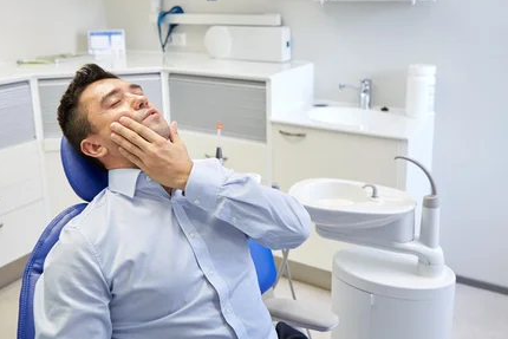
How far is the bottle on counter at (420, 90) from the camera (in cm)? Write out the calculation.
Edge pixels: (422, 63), (418, 117)
Actual size ≈ 23.6 cm
Size in pixels = √((422 − 418)² + (117 − 63)²) = 54 px
Focal length ≈ 590 px
Depth = focal length × actual size ÷ size in pixels = 590 × 23.6 ÷ 54 = 257.9 cm
